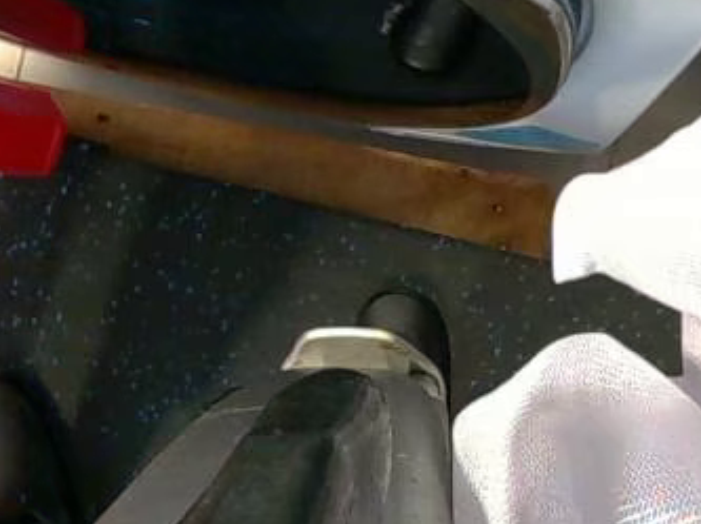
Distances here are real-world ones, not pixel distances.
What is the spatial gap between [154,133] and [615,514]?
1.976ft

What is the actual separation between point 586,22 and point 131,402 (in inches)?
19.38

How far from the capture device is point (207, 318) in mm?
674

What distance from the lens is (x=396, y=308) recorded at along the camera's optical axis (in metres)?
0.618

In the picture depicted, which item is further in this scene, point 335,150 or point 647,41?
point 335,150

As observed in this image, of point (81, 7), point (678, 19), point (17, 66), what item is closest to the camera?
point (678, 19)

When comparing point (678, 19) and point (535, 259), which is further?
point (535, 259)

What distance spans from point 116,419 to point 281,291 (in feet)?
0.551

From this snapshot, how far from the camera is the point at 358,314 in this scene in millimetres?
648

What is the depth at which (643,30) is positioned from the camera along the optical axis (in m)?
0.326

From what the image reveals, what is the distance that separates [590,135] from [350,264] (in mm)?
214

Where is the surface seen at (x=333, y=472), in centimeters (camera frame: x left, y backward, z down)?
(0.1, -7.4, 1.8)

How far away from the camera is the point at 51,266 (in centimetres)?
69.3

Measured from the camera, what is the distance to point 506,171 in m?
0.646

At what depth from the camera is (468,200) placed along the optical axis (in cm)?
65.7

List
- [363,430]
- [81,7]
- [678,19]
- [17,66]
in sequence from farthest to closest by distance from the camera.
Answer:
[17,66] > [81,7] > [678,19] > [363,430]

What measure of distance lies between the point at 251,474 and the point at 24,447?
2.160 ft

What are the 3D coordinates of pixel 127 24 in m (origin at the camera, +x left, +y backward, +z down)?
(0.132, -0.537, -0.143)

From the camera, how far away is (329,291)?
0.659 metres

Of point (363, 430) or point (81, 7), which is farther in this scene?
point (81, 7)

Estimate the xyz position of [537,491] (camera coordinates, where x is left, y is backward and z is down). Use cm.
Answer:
(-3.6, -16.0, 4.5)

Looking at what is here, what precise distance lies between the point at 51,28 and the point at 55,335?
0.254 meters

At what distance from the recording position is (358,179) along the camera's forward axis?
66.9cm
